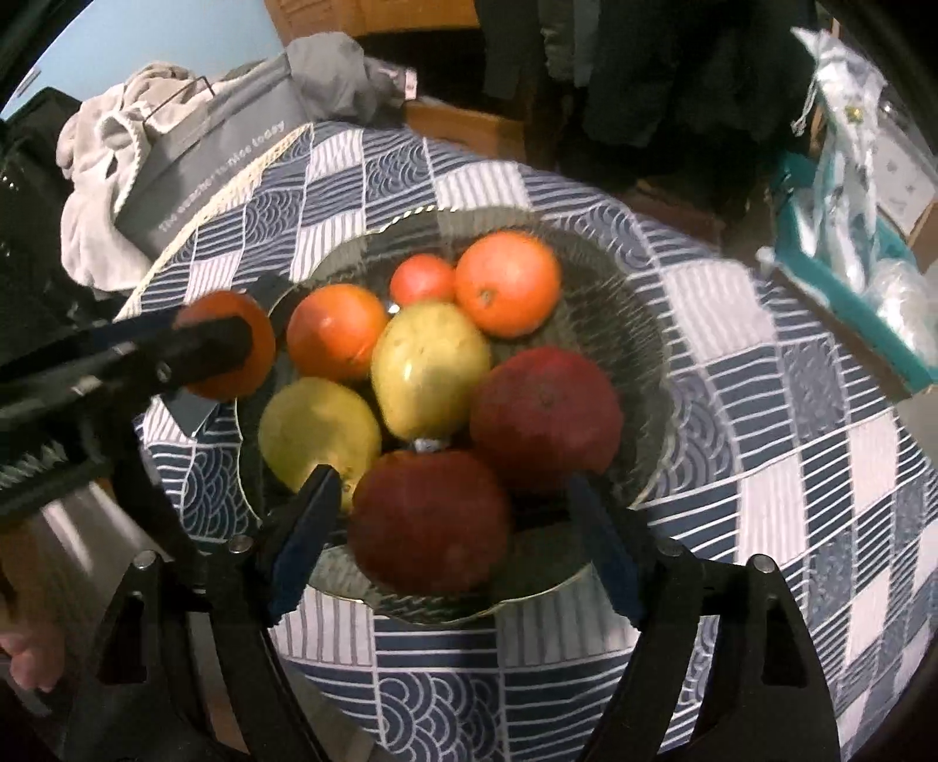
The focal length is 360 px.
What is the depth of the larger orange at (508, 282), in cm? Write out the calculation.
Physical size ≈ 5.9 cm
Edge pixels: (471, 245), (545, 319)
Apparent size = √((545 − 471)² + (319 − 245)²) = 105 px
Depth = focal length × physical size / apparent size = 360 × 5.9 / 105 = 20.2 cm
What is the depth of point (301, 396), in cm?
17.1
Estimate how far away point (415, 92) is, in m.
0.668
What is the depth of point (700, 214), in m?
0.502
